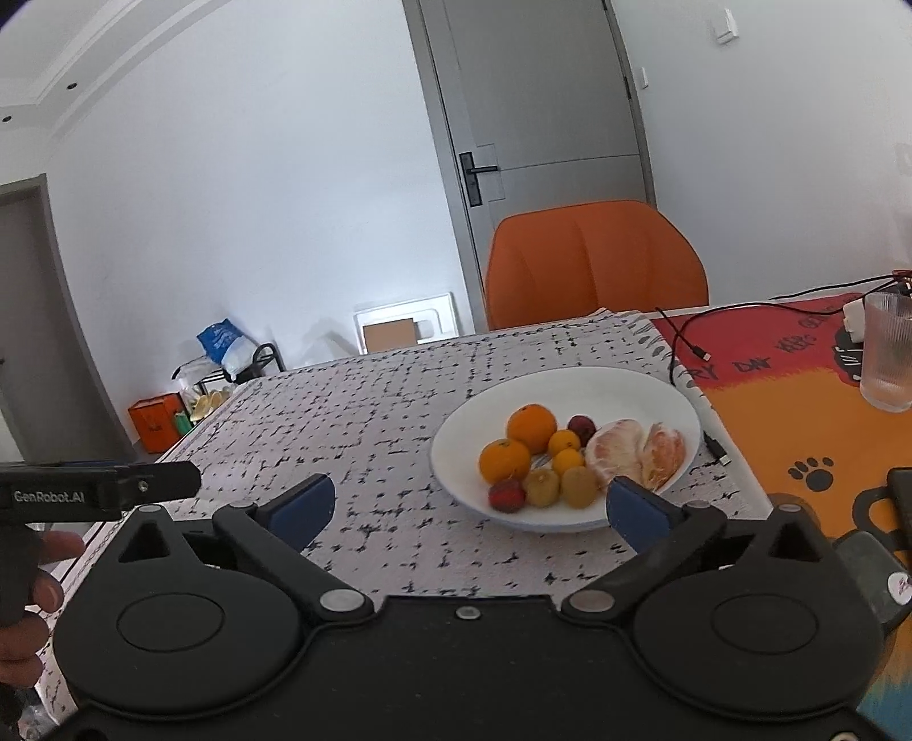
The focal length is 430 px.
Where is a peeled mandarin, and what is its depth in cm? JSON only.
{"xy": [664, 448], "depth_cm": 26.2}
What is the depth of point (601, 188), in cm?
162.3
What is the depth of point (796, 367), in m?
0.378
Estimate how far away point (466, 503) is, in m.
0.258
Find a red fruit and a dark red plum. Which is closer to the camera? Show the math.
Red fruit: at (506, 495), depth ~ 28.0 cm
Dark red plum: at (582, 428), depth ~ 33.4 cm
Depths: 28.0 < 33.4
Answer: red fruit
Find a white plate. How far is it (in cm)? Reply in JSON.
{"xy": [639, 388], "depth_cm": 35.2}
